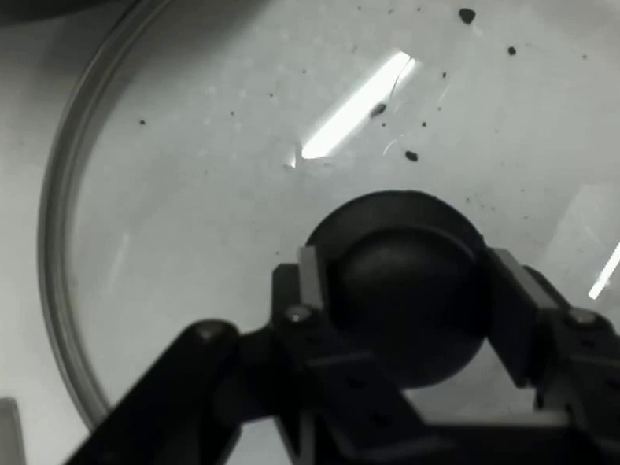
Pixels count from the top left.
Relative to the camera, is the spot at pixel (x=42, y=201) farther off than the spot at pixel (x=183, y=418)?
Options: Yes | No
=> Yes
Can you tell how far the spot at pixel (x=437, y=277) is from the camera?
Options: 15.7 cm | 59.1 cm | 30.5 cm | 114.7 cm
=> 15.7 cm
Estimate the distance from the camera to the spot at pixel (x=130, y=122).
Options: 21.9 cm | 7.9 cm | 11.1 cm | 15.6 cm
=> 21.9 cm
